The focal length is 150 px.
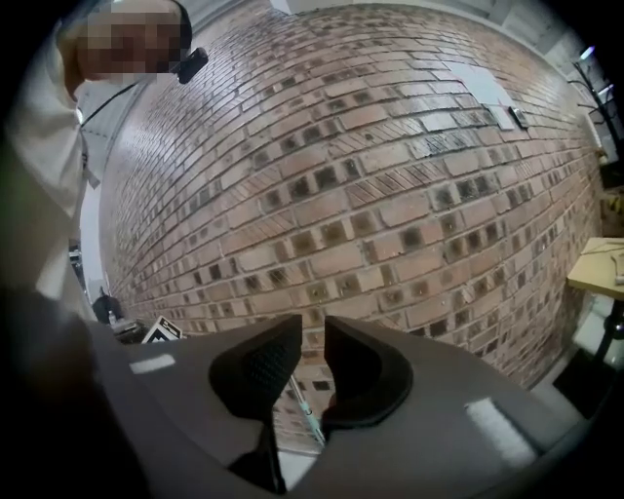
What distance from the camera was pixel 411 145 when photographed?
26.0cm

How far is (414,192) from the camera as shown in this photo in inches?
10.56

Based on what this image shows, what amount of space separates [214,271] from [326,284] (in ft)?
1.139

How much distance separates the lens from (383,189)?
0.284 meters

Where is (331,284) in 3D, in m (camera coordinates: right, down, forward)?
(0.041, 0.089, 0.321)

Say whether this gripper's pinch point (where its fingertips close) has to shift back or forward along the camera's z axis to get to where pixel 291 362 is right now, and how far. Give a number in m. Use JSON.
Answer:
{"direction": "back", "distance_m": 0.017}

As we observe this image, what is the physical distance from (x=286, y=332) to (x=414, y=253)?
0.305 metres

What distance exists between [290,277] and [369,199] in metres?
0.251

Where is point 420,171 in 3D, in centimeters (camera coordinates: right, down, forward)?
(23.8, -16.3, 26.1)

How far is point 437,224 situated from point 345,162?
244 millimetres

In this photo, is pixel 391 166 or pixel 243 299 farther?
pixel 243 299

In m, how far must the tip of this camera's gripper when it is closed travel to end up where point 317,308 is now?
0.247

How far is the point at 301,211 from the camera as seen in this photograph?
328mm

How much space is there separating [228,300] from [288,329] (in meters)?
0.410

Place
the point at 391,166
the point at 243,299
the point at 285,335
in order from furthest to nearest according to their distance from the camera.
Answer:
the point at 243,299 > the point at 391,166 > the point at 285,335

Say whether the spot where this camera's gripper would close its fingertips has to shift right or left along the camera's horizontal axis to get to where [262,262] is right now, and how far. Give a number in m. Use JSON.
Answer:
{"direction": "left", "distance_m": 0.119}

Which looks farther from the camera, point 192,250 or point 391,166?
point 192,250

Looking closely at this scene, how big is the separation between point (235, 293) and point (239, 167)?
1.197 feet

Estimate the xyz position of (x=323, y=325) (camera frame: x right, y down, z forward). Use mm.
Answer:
(26, 196, 331)

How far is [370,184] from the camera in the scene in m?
0.290

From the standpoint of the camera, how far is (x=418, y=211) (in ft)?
0.883

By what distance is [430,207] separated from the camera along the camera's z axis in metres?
0.262

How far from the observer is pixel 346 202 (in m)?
0.304

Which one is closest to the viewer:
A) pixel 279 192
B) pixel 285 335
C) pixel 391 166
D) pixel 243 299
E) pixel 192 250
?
pixel 285 335

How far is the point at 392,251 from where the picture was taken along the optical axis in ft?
0.943

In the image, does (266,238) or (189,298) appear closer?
(266,238)

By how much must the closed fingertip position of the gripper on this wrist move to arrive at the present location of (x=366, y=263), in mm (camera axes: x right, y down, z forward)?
(121, -13, 195)
